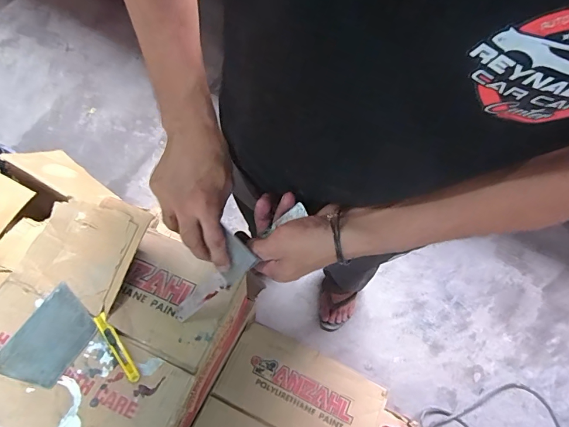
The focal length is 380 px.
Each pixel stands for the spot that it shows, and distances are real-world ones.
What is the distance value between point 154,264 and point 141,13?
14.78 inches

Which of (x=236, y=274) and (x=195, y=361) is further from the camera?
(x=195, y=361)

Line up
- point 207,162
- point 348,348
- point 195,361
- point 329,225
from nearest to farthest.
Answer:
point 329,225 < point 207,162 < point 195,361 < point 348,348

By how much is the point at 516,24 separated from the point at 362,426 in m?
0.769

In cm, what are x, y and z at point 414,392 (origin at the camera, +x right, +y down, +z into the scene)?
(39.2, 53.8, 111.6)

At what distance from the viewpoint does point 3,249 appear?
0.748 meters

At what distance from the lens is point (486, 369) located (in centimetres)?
118.7

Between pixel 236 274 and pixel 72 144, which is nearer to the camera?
pixel 236 274

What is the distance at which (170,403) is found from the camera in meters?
0.513

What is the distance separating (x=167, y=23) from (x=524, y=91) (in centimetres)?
31.9

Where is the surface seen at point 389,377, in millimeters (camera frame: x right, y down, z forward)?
(323, 505, 1142)

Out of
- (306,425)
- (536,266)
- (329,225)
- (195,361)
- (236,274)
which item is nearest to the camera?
(329,225)

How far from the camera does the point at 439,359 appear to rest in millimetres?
1186

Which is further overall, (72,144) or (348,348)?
(72,144)

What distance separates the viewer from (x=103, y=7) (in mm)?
1683

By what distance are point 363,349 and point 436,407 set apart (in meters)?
0.262

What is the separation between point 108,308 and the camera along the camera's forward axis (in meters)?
0.555

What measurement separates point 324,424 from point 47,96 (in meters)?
1.593

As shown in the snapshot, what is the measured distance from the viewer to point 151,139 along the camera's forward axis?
147.9 centimetres

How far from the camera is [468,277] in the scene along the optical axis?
134.7cm

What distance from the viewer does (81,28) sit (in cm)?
165.4

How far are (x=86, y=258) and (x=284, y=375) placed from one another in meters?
0.451

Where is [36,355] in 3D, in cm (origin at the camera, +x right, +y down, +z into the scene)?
(-35.1, 20.1, 52.8)
